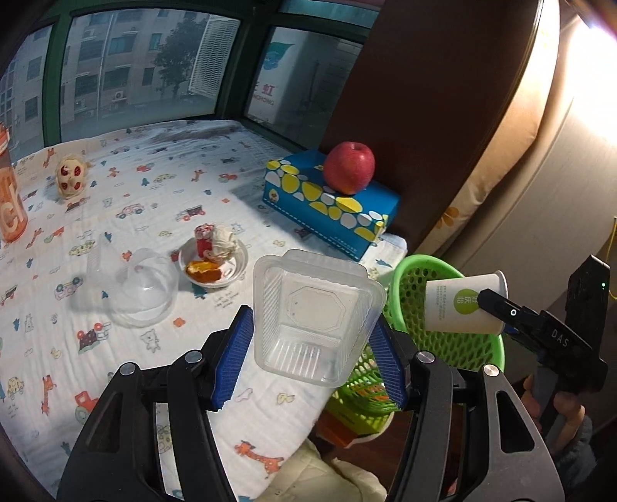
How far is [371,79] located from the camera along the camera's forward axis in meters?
0.374

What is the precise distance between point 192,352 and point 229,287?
0.226 metres

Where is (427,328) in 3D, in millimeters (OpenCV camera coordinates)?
(112, 75, 201)

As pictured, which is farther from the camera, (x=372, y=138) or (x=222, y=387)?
(x=372, y=138)

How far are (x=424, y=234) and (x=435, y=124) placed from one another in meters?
0.238

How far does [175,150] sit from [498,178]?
91.9cm

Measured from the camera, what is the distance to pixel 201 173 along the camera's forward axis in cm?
45.2

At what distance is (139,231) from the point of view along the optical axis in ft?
0.976

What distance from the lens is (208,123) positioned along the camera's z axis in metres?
0.635

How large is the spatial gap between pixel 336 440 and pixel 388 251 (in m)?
0.437

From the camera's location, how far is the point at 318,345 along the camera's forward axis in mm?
139

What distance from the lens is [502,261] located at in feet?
1.811

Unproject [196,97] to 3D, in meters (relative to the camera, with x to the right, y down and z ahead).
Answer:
(-0.381, -0.504, 0.606)

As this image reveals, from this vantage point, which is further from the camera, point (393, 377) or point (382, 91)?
point (382, 91)

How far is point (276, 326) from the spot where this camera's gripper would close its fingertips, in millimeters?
23

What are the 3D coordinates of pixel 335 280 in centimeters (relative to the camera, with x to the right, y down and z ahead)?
(1.1, 1.4, 10.4)

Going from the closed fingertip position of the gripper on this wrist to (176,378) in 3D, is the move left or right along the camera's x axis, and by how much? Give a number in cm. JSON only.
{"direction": "left", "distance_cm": 4.4}

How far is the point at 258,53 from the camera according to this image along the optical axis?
0.596 metres

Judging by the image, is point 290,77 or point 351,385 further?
point 290,77

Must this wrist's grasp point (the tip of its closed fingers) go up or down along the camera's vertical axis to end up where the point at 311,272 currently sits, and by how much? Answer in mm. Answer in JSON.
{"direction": "up", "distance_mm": 25}

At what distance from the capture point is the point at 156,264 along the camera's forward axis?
0.273 meters

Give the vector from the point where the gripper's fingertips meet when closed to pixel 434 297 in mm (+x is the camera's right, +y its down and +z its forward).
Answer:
(118, 10, 70)

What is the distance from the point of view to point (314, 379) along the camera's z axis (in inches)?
5.12

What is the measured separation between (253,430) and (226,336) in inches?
6.47

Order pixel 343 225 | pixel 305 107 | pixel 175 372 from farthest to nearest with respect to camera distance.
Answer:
pixel 305 107, pixel 343 225, pixel 175 372

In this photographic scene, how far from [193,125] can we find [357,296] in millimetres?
740

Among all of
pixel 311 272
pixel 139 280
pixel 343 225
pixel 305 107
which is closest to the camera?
pixel 311 272
